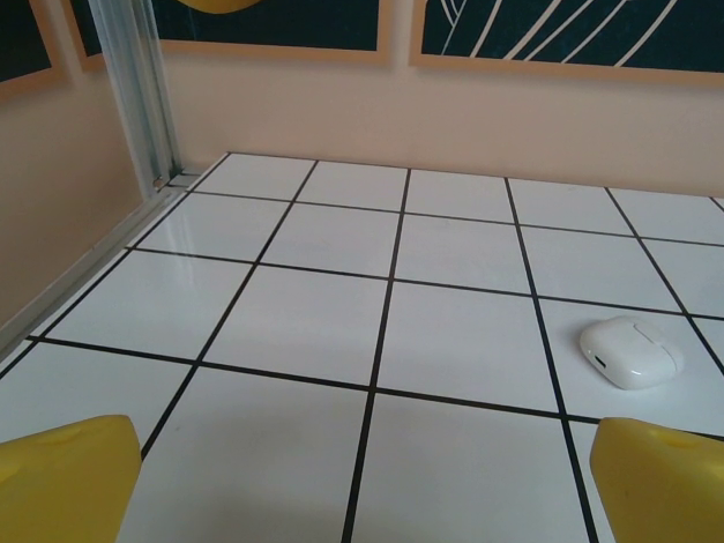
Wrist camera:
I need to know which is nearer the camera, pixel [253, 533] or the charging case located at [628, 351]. Pixel [253, 533]
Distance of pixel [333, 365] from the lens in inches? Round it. 10 in
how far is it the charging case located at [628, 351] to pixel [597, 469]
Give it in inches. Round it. 7 in
